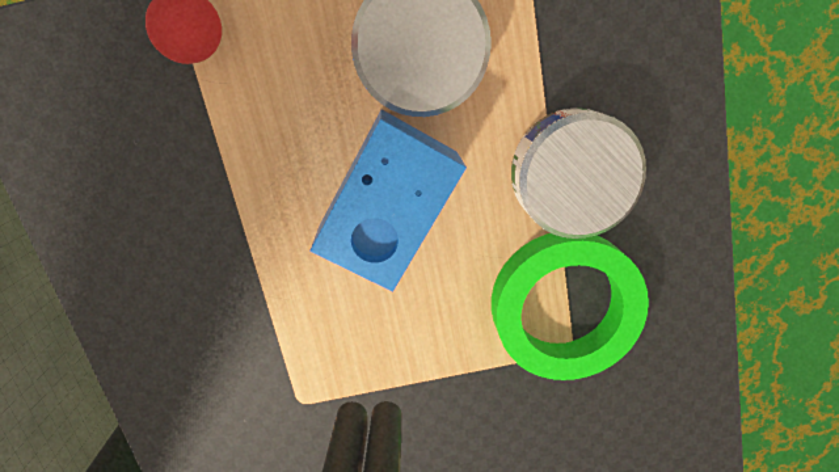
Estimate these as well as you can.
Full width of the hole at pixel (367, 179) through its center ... 0.3 inches
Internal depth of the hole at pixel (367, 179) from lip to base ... 0.5 inches
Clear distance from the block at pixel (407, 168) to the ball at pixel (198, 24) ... 4.2 inches
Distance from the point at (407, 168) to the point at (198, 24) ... 5.7 inches
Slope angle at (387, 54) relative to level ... 0 deg
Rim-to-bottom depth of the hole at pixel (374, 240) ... 0.5 inches
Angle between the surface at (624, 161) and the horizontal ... 0 deg
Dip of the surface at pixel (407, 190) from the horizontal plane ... 0 deg
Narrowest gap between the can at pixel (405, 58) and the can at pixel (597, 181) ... 2.0 inches
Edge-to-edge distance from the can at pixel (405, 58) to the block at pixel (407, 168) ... 0.2 inches
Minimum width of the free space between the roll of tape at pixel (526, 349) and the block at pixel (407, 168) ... 2.9 inches
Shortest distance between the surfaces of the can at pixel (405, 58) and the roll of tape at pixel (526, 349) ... 4.6 inches
